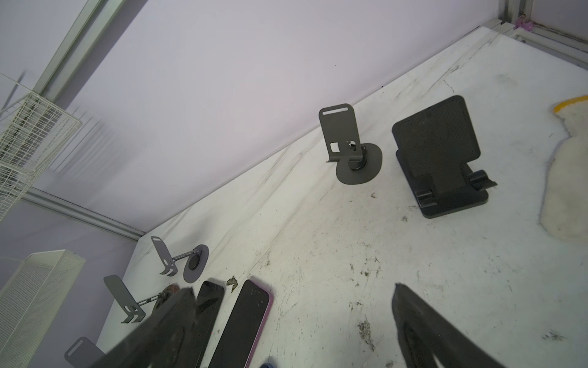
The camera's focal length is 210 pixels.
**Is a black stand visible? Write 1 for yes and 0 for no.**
1

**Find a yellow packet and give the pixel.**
I can't spot any yellow packet.

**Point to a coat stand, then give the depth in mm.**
I don't see a coat stand.

